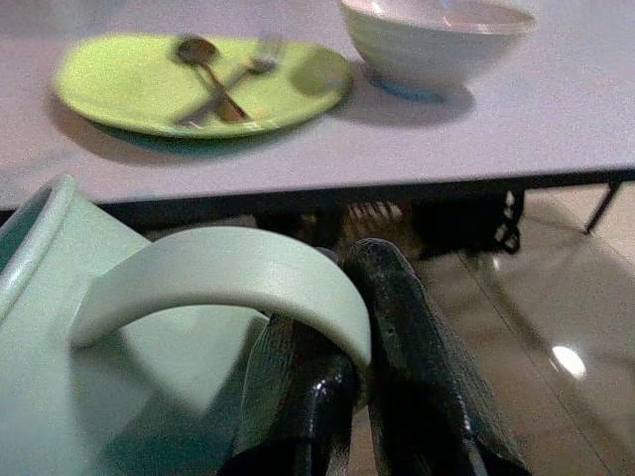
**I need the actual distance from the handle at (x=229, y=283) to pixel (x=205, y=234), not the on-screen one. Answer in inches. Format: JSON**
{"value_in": 0.5}

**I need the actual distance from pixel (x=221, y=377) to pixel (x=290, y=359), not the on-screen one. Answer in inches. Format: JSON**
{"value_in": 1.8}

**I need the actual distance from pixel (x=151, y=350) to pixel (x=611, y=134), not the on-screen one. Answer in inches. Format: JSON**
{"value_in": 13.8}

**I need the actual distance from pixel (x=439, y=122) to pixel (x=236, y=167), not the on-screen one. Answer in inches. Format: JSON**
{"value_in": 6.2}

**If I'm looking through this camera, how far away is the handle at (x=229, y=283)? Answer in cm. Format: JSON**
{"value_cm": 5.9}

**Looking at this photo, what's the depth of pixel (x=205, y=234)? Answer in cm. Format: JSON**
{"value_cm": 6.7}

